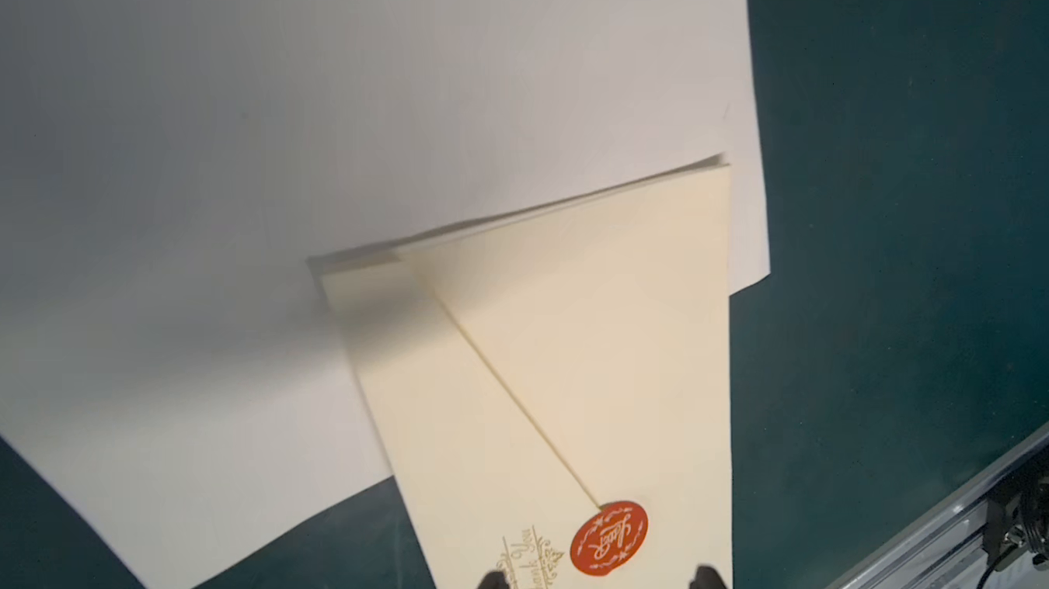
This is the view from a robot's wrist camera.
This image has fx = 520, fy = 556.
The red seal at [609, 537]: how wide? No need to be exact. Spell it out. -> Three centimetres.
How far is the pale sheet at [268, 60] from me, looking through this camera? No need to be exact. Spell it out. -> Ten centimetres.
